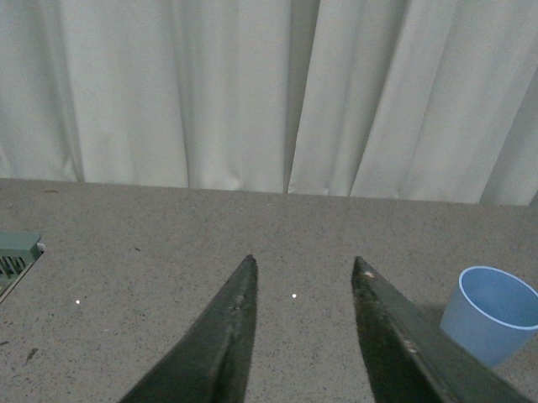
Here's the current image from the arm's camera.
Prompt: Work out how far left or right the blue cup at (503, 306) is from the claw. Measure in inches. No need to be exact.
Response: right 10 in

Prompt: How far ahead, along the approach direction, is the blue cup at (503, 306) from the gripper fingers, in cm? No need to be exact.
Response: roughly 18 cm

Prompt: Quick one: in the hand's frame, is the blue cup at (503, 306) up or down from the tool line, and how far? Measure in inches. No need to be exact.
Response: down 8 in

